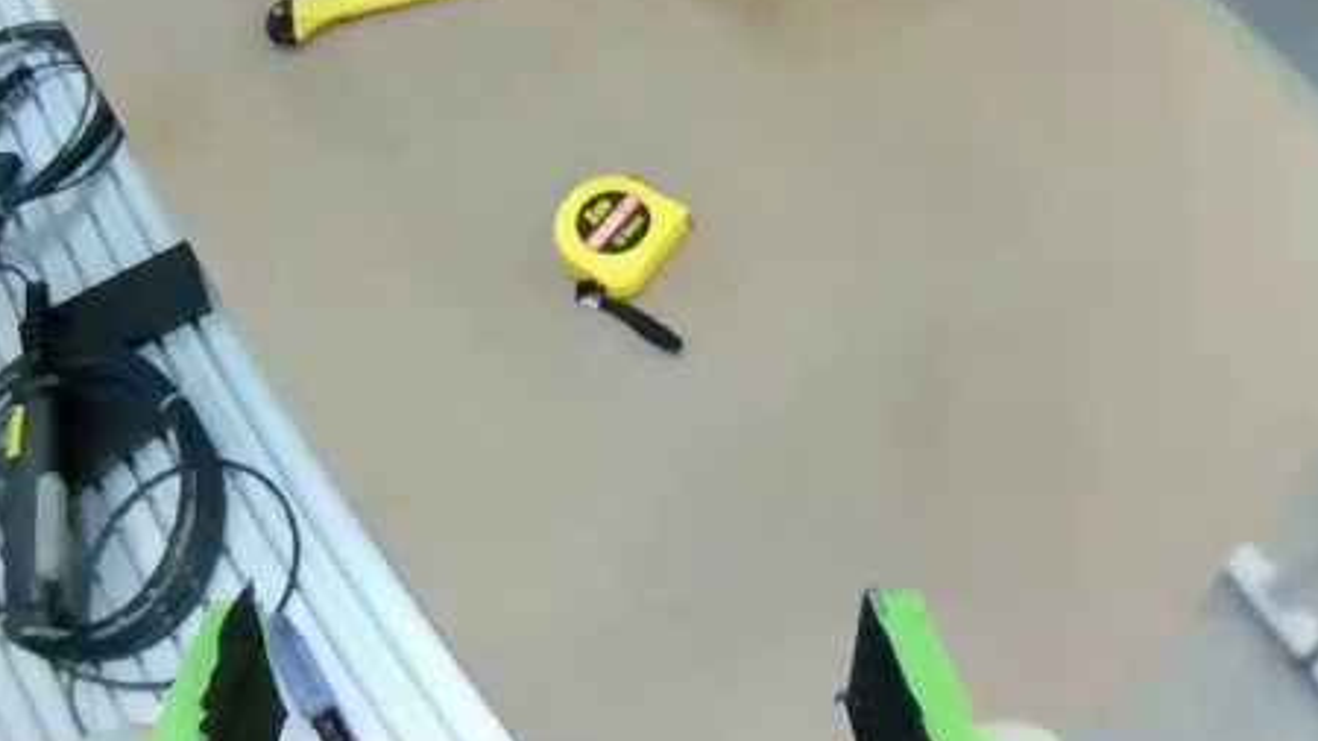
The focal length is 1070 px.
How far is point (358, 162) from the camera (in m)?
0.607
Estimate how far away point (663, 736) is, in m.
0.446
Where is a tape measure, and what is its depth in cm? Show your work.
Location: (619, 229)
Opposite edges: (615, 319), (626, 176)
Size in the image = √((626 - 615)² + (319 - 176)²) = 143 px
Physical size ≈ 7.7 cm
Depth = focal length · physical size / size in the image = 1070 · 7.7 / 143 = 57.6 cm
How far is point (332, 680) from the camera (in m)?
0.612
